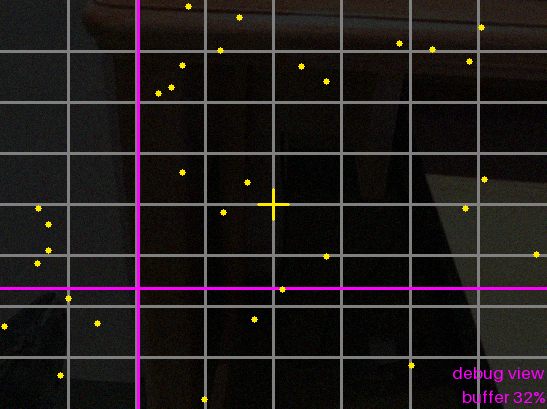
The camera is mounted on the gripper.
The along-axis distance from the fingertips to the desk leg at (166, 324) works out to 238 mm.
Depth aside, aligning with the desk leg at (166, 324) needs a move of 68 mm left and 216 mm down.
